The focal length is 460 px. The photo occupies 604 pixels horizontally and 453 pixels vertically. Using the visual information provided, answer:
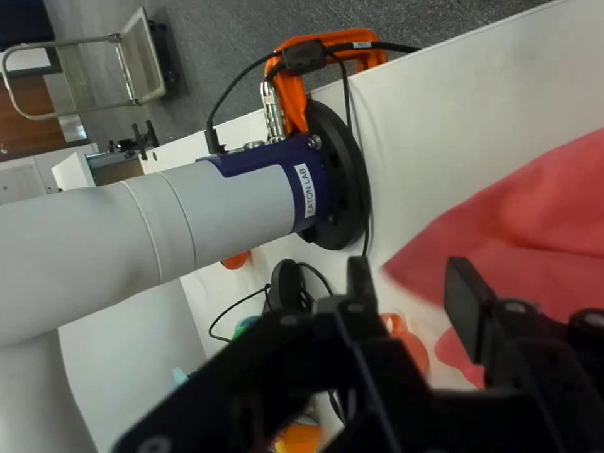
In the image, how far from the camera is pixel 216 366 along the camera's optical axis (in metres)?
0.103

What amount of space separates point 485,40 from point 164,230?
10.50 inches

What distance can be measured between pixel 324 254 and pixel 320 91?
0.183 m

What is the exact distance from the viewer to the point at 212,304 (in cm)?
97.3

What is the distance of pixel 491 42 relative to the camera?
0.919 feet

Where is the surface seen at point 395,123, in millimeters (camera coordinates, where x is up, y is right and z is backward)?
(83, 75, -369)

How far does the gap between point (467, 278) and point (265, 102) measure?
344 millimetres

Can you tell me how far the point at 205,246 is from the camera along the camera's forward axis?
39.4 cm

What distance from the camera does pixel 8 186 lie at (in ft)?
17.342

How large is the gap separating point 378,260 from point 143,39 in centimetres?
317.3

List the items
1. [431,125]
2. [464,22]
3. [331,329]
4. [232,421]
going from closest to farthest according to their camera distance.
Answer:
[232,421] < [331,329] < [431,125] < [464,22]

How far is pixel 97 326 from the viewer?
1140mm

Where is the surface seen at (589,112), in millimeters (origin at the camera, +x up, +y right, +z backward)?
(62, 157, -246)

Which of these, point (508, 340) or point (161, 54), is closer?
point (508, 340)

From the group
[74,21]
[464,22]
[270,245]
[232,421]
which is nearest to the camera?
[232,421]

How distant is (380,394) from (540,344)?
4.1 centimetres

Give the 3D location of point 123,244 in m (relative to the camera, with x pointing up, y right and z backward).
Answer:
(-0.014, -0.135, -0.355)

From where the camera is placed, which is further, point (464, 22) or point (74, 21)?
point (74, 21)

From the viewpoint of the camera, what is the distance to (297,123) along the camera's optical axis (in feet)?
1.454

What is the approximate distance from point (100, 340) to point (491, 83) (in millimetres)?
1116

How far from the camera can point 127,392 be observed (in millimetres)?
1193

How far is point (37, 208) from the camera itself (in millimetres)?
343

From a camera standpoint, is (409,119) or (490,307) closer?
(490,307)
